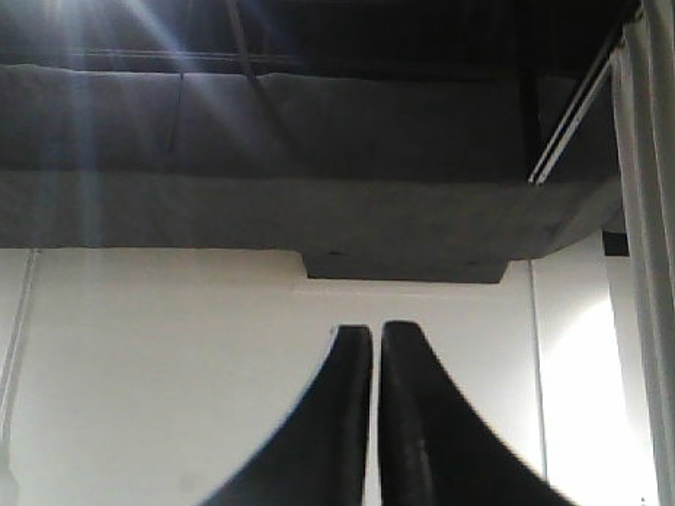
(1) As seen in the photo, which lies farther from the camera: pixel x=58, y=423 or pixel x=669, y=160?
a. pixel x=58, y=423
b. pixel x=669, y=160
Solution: a
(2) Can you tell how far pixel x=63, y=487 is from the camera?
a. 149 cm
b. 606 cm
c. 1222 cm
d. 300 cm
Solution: d
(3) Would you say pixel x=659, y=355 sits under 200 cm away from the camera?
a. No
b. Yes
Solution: b
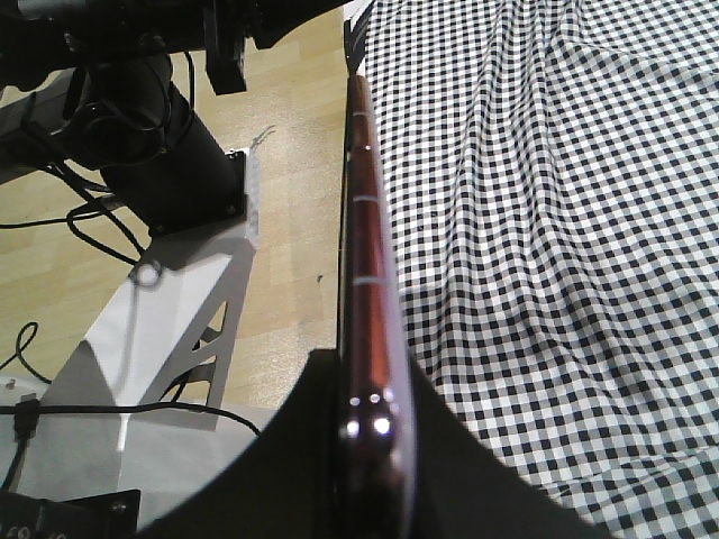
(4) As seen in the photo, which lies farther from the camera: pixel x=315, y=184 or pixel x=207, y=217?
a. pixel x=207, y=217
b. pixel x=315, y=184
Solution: b
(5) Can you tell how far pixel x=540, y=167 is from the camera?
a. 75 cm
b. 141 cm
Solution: a
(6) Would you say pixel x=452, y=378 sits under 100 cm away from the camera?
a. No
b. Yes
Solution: b
